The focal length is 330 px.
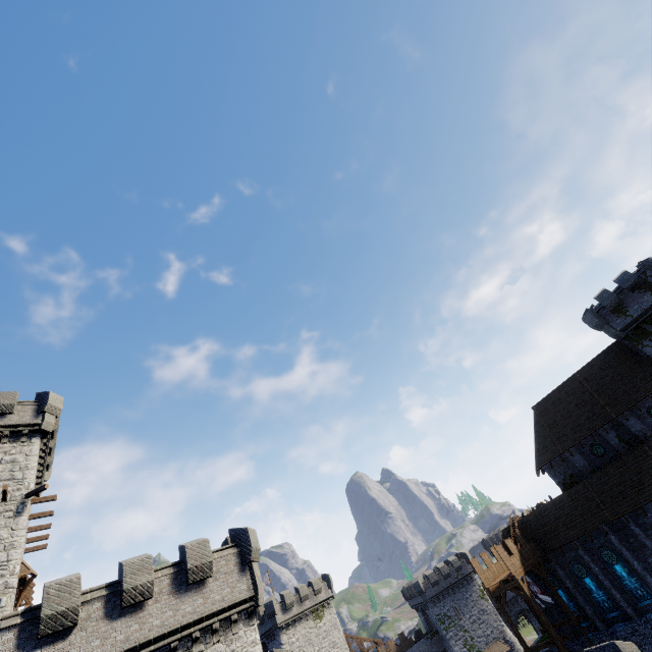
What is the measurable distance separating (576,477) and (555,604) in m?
11.7

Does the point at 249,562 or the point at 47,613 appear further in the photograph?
the point at 249,562

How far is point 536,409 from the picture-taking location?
126ft

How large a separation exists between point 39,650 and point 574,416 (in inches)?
1702

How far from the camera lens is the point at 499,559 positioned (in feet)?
105

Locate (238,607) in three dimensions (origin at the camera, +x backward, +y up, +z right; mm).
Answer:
(-17859, -15432, -4772)

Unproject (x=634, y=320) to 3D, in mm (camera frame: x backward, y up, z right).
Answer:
(-30297, 521, 28640)

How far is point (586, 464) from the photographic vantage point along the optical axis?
3209 cm

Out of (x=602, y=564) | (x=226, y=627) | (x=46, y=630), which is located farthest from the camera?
(x=602, y=564)

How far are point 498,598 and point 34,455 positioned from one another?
3883 centimetres

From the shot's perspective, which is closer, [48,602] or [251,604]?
[48,602]

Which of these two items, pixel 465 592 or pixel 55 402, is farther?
pixel 465 592

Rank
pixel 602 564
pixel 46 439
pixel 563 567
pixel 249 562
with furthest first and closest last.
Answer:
pixel 563 567 → pixel 602 564 → pixel 46 439 → pixel 249 562

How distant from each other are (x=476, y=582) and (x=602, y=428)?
139 ft

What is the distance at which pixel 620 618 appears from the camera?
27.0 meters

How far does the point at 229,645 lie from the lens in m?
16.7

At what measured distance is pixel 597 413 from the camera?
105 feet

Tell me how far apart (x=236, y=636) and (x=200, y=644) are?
1.88 metres

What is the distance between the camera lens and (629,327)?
30625 millimetres

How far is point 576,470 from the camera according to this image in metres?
32.8

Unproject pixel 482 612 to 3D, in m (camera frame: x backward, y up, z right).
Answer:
(-53.38, -46.95, 25.60)

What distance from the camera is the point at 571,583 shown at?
1163 inches

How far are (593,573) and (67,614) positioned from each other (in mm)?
38746
